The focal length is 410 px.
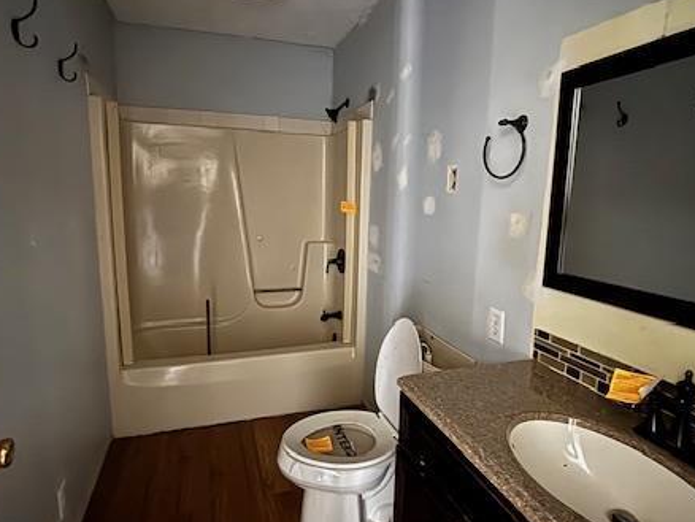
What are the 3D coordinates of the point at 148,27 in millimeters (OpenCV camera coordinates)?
(-1277, -1489, 2567)

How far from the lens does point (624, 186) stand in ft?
3.47

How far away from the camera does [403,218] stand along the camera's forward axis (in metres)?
2.06

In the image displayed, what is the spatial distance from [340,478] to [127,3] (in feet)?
8.75

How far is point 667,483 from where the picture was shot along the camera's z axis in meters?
0.83

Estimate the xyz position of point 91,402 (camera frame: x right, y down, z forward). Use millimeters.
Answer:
(-1198, 658, 1867)

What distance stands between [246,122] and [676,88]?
2450mm

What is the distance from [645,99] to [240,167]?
2484mm

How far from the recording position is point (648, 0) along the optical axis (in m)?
0.95

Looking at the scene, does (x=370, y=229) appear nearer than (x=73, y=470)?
No

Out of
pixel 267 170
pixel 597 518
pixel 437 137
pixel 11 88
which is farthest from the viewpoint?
pixel 267 170

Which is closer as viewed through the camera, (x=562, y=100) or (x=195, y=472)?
(x=562, y=100)

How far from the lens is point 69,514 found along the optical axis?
5.07ft

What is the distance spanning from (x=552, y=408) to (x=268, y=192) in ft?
8.10

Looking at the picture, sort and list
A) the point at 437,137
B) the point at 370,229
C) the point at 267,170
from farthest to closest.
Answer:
the point at 267,170 > the point at 370,229 > the point at 437,137

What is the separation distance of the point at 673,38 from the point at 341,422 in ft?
5.43

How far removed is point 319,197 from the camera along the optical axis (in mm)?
3157

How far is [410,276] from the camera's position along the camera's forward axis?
6.62 feet

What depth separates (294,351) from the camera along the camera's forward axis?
2.56 metres

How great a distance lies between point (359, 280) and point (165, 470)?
1.45 meters

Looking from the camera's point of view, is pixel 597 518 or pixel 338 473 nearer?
pixel 597 518

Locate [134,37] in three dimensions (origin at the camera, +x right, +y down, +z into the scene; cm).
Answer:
(-136, -142, 254)

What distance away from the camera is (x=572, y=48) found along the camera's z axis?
1.13 meters
